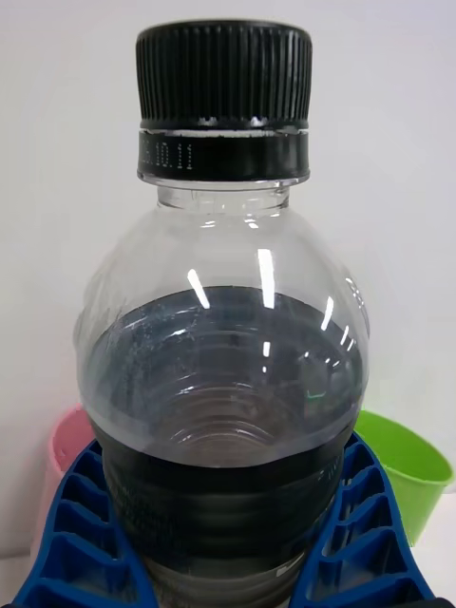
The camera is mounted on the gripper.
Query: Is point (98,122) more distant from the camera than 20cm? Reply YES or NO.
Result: YES
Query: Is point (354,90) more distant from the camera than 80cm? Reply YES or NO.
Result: NO
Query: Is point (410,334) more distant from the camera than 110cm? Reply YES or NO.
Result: NO
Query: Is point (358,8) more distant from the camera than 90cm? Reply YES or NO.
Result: NO
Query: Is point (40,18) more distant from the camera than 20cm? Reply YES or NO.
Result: YES
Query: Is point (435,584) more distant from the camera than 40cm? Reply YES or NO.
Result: YES
